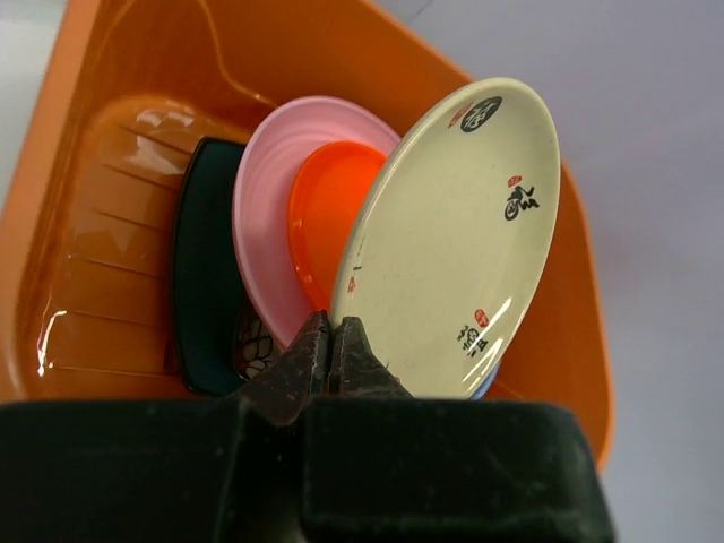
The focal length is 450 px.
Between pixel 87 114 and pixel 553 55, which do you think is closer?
pixel 87 114

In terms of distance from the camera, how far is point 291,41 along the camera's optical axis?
279 mm

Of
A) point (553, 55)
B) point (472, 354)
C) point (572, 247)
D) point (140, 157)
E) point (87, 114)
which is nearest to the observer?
point (472, 354)

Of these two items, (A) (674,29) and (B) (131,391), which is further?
(A) (674,29)

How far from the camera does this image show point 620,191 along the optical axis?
424mm

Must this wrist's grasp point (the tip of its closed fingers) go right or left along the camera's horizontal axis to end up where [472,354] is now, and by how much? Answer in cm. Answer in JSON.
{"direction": "right", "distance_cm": 6.7}

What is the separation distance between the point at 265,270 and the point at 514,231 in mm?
131

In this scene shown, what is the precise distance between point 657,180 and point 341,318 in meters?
0.400

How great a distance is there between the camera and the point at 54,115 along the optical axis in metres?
0.141

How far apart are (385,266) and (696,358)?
1.326 ft

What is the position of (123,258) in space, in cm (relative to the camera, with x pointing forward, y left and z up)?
(27.6, 14.4, 1.1)

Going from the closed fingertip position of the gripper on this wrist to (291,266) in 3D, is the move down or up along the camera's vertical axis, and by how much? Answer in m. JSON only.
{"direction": "up", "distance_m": 0.022}

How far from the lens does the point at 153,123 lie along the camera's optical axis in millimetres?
304

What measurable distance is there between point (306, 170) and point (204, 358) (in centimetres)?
12.8

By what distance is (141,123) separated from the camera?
0.979 ft

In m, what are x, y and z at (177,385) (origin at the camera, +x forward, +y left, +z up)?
(0.279, 0.111, -0.069)

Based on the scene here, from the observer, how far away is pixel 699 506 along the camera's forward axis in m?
0.443

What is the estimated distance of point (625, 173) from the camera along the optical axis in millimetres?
418

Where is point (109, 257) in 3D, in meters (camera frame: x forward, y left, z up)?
(0.271, 0.150, 0.011)

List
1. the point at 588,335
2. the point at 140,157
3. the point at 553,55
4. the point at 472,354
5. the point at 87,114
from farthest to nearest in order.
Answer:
the point at 553,55
the point at 588,335
the point at 140,157
the point at 87,114
the point at 472,354

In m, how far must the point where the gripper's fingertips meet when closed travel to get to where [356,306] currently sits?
0.015

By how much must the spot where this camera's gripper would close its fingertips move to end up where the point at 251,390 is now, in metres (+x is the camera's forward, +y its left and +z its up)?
(-0.065, 0.014, -0.005)

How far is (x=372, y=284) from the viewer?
166 millimetres

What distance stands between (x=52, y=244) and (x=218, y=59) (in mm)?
152

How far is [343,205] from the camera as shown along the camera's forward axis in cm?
29.0

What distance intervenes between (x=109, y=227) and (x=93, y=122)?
0.067 meters

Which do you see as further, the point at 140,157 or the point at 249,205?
the point at 140,157
